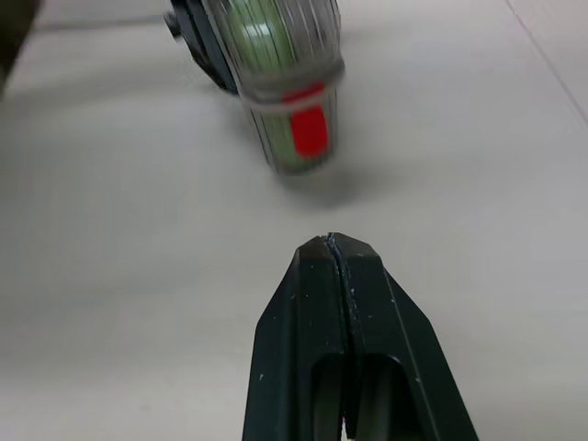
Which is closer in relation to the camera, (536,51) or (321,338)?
(321,338)

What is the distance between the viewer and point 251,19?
139 mm

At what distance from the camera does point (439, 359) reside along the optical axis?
60mm

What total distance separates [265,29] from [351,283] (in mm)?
115

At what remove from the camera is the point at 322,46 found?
0.150 meters

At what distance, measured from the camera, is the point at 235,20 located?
0.464 ft

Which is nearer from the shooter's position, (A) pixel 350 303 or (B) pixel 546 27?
(A) pixel 350 303

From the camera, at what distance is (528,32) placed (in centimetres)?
24.6

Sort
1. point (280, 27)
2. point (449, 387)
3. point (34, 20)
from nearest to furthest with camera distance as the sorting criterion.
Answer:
point (449, 387), point (280, 27), point (34, 20)

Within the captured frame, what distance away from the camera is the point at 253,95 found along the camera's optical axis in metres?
0.158

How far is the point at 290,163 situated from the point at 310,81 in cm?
4.8

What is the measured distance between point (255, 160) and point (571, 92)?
19.2 cm

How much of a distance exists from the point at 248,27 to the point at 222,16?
0.043ft

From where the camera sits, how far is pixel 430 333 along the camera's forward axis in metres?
0.063

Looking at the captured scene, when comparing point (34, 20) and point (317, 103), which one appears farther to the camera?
point (34, 20)

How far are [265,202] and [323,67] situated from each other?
72 mm

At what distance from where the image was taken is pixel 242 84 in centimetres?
15.9

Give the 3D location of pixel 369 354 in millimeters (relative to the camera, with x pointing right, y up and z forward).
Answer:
(12, -21, 57)

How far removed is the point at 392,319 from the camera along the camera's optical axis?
0.063m

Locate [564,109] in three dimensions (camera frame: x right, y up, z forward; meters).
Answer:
(0.156, 0.064, 0.205)

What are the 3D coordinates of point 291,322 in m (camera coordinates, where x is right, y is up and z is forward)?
(-0.001, -0.018, 0.063)

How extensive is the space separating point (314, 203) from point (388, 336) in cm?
12.8

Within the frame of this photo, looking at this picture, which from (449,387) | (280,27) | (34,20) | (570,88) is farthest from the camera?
(34,20)
